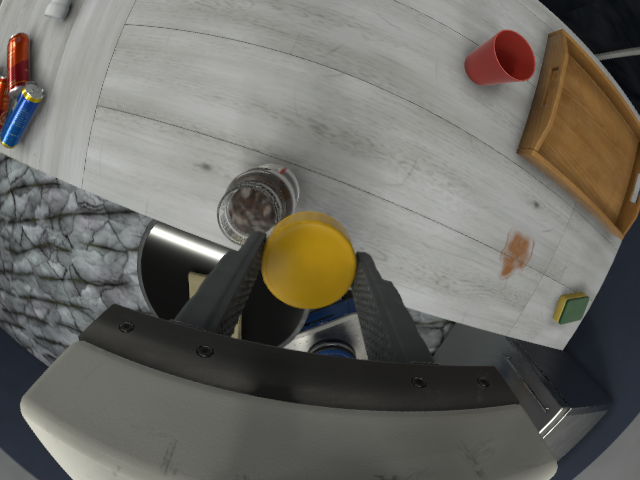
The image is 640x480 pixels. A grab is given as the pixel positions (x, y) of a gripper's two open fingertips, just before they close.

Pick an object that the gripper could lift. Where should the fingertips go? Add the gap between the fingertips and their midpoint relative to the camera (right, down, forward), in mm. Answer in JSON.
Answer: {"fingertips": [[476, 38], [500, 90]], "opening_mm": 78, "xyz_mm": [227, -236, 289]}

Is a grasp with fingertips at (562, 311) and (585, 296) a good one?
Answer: No

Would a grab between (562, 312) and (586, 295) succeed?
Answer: No

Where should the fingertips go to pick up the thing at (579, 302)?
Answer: [[553, 322], [565, 290]]

